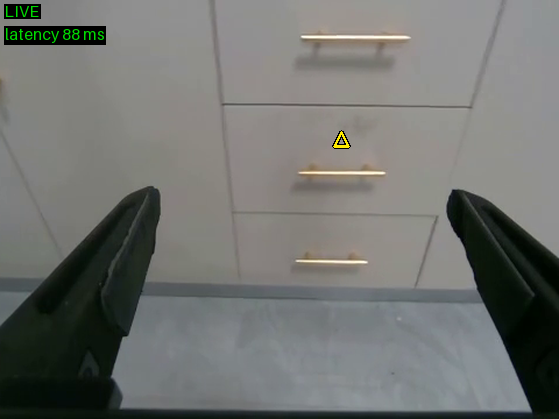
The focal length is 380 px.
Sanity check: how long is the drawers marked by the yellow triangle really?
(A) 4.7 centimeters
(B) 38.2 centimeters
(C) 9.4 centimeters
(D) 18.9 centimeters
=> (B)
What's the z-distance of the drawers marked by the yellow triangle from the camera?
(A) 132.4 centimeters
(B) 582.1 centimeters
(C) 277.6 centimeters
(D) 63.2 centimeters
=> (D)
